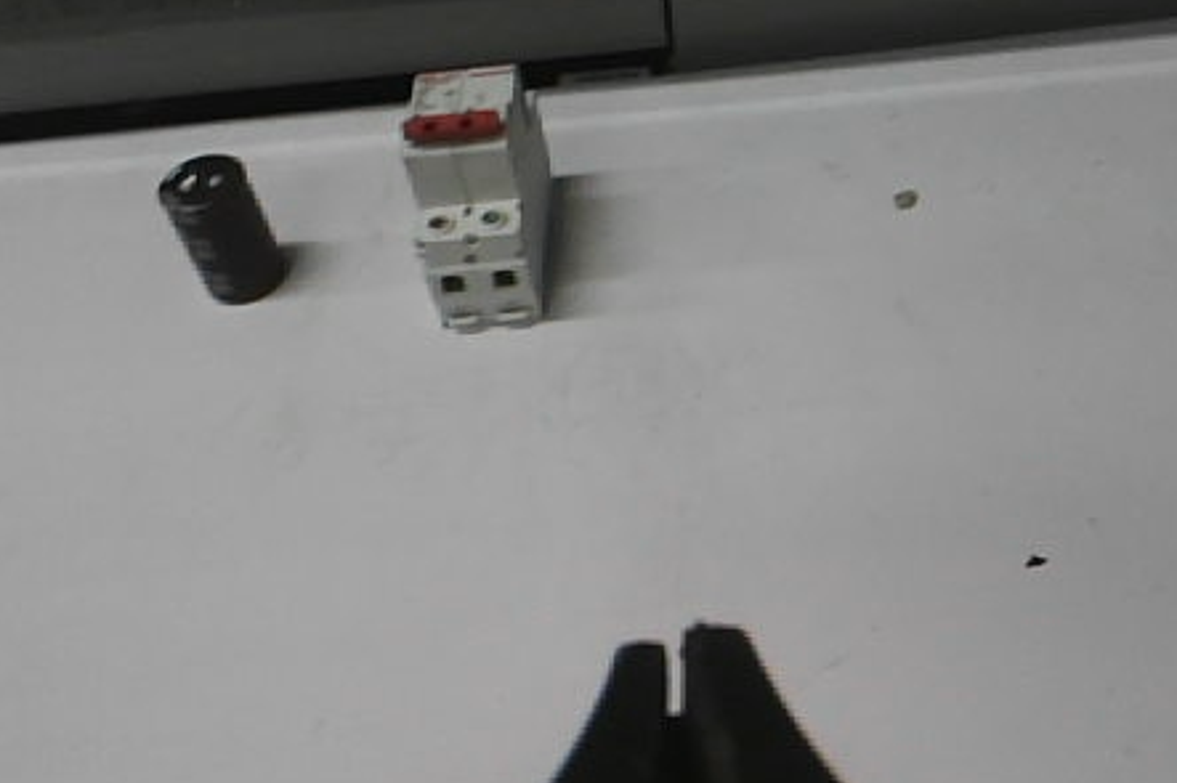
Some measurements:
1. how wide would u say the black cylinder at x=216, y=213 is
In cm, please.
about 2.8 centimeters
